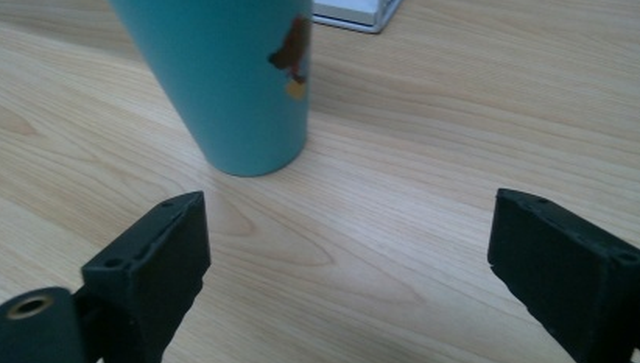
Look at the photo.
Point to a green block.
I don't see a green block.
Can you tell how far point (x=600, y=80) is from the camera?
Point (x=600, y=80) sits about 214 mm away.
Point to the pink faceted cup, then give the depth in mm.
The camera can't see the pink faceted cup from here.
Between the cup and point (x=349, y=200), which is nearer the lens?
It looks like the cup is nearer.
